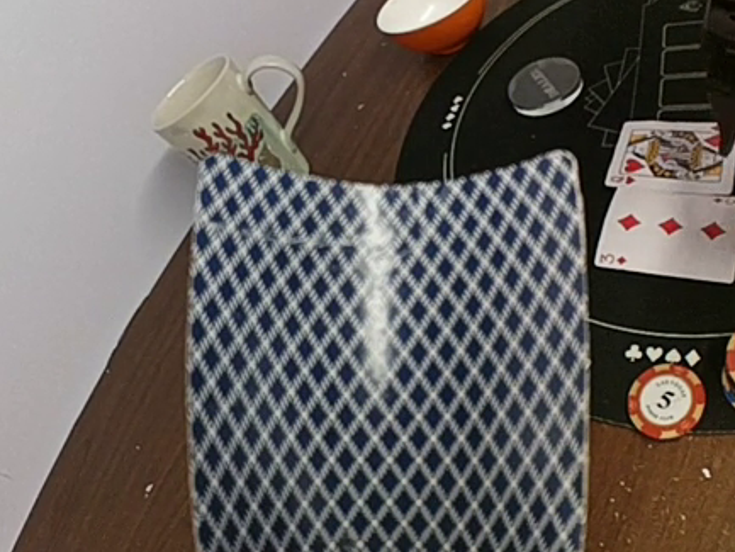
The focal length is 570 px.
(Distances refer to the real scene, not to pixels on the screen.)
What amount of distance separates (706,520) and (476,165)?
0.964 ft

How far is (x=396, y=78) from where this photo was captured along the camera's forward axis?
561 millimetres

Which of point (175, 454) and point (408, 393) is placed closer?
point (408, 393)

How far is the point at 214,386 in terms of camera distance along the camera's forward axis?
7.0 cm

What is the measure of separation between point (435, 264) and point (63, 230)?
0.549m

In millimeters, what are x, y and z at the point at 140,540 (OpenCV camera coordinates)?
(-181, 209, 396)

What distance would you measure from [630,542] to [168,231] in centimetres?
54.3

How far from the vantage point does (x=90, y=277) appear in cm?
55.0

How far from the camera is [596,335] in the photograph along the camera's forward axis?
294 millimetres

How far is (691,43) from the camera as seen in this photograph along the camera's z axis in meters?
0.366

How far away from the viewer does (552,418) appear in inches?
2.55

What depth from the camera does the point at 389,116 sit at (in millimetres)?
526

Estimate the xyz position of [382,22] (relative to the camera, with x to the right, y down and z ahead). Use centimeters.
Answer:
(1.4, -25.1, 53.0)

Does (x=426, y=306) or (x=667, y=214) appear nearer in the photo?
(x=426, y=306)

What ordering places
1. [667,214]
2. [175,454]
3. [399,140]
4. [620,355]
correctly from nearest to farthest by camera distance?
[620,355]
[667,214]
[175,454]
[399,140]

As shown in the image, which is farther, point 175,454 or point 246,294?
point 175,454

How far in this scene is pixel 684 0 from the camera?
1.298 ft

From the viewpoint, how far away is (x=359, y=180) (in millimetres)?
492

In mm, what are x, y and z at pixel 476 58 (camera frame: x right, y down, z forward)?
(101, -203, 500)

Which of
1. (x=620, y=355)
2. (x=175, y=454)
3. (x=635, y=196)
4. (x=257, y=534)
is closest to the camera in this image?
(x=257, y=534)

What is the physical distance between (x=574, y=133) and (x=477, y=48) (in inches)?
6.91

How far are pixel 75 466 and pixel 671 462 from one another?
516 millimetres

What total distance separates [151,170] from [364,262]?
22.53 inches
